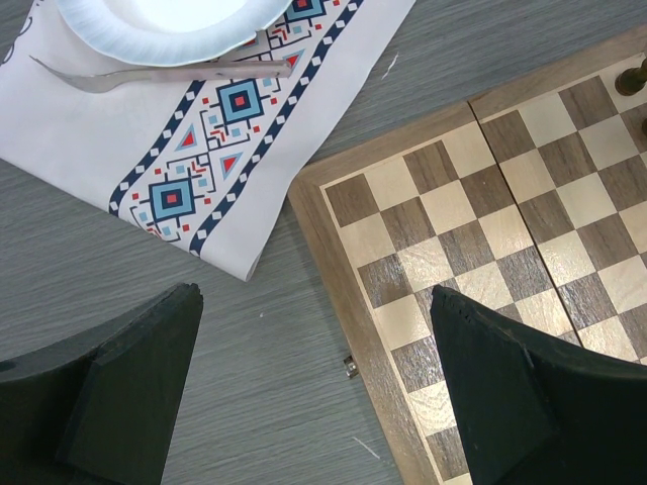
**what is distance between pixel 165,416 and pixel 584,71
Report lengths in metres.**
0.324 m.

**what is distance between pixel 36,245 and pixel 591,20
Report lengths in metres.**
0.477 m.

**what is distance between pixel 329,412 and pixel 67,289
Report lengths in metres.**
0.234 m.

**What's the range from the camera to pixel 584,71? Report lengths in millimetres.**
272 mm.

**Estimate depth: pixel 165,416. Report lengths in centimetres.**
11.4 cm.

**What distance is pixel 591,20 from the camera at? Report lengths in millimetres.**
299 mm.

